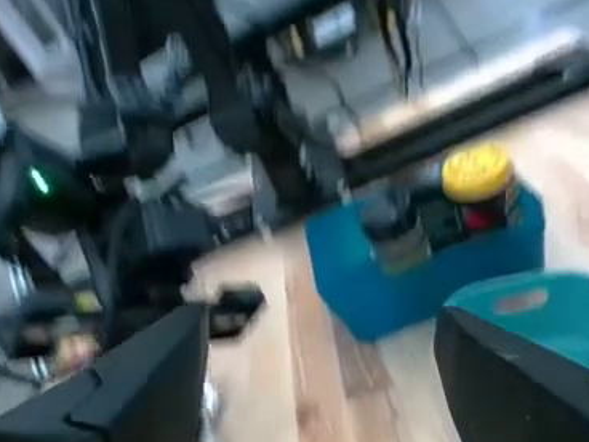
From the lens, the spot at pixel (362, 388) is about four hundred fourteen millimetres away.
The camera sees the spot at pixel (55, 234) at a depth of three hundred sixty-eight millimetres.
Measured from the camera, the closer of the spot at pixel (280, 141) and the spot at pixel (437, 402) is the spot at pixel (437, 402).
Between the spot at pixel (437, 402) and the spot at pixel (362, 388), the distance is sixty-two millimetres.
Relative to the camera, the spot at pixel (24, 324) sits at a depth of three hundred one millimetres.
The camera's distance to the spot at pixel (452, 92) comes out to seven hundred ten millimetres.
The camera is separated from the spot at pixel (143, 364) by seventy-five millimetres.
